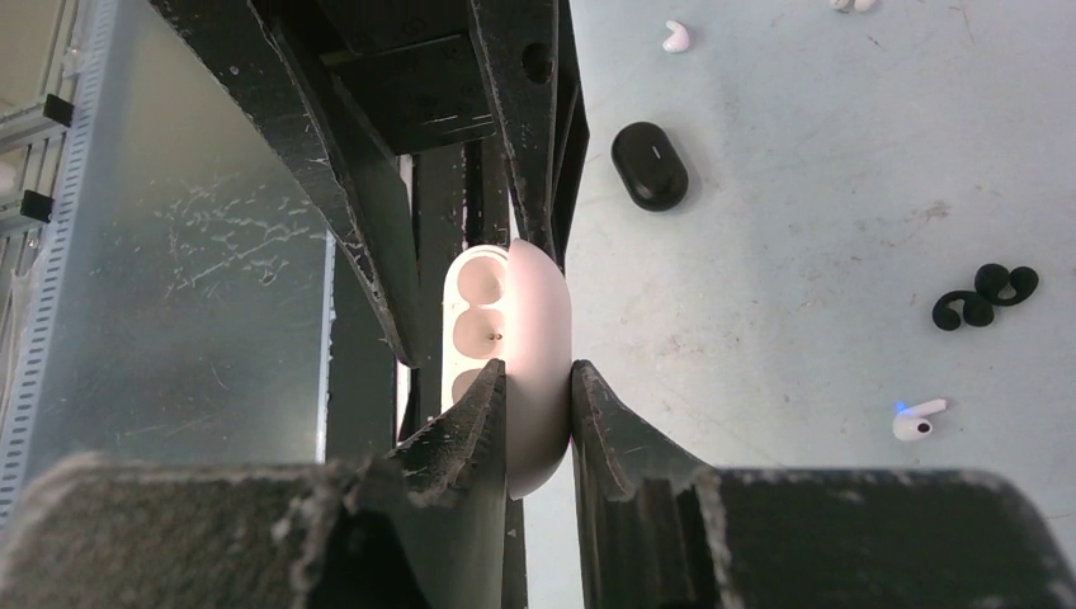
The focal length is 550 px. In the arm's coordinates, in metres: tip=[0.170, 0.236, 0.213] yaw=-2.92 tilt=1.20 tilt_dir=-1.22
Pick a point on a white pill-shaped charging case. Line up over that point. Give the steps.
White pill-shaped charging case: at (491, 269)
Going straight down, the gripper lands at: (539, 370)
Error right in the picture ≈ -0.012 m
Error up in the picture ≈ 0.028 m
Picture right, in the arm's axes = (cos(yaw), sin(yaw)) = (cos(-2.92), sin(-2.92)) = (-0.976, -0.220)
Picture up, in the arm's axes = (-sin(yaw), cos(yaw)) = (0.220, -0.976)
Move = error right × picture right + error up × picture up = -0.012 × (-0.976, -0.220) + 0.028 × (0.220, -0.976) = (0.018, -0.025) m
Goal = tip + move = (0.170, 0.236) + (0.018, -0.025) = (0.188, 0.211) m
Length of the move = √(0.018² + (-0.025)²) = 0.031 m
Lined up already (within 0.02 m)? 0.031 ≥ 0.02, so no
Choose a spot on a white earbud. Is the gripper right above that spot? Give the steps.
White earbud: at (912, 428)
Going straight down, the gripper lands at: (539, 370)
Error right in the picture ≈ 0.139 m
Error up in the picture ≈ -0.005 m
Picture right, in the arm's axes = (cos(yaw), sin(yaw)) = (cos(-2.92), sin(-2.92)) = (-0.976, -0.220)
Picture up, in the arm's axes = (-sin(yaw), cos(yaw)) = (0.220, -0.976)
Move = error right × picture right + error up × picture up = 0.139 × (-0.976, -0.220) + (-0.005) × (0.220, -0.976) = (-0.137, -0.026) m
Goal = tip + move = (0.170, 0.236) + (-0.137, -0.026) = (0.033, 0.210) m
Length of the move = √((-0.137)² + (-0.026)²) = 0.139 m
Lined up (within 0.02 m)? 0.139 ≥ 0.02, so no
